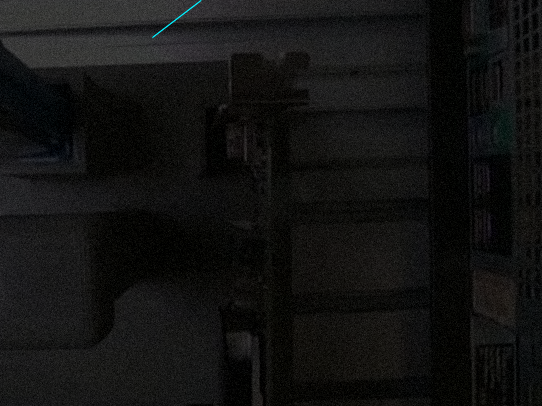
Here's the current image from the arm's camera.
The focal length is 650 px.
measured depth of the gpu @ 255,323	20.5 centimeters
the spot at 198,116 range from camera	24.1 centimeters
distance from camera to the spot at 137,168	27.4 centimeters
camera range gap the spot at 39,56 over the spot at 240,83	12.4 centimeters
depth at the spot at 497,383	27.1 centimeters
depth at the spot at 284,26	28.6 centimeters
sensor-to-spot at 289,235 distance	27.7 centimeters
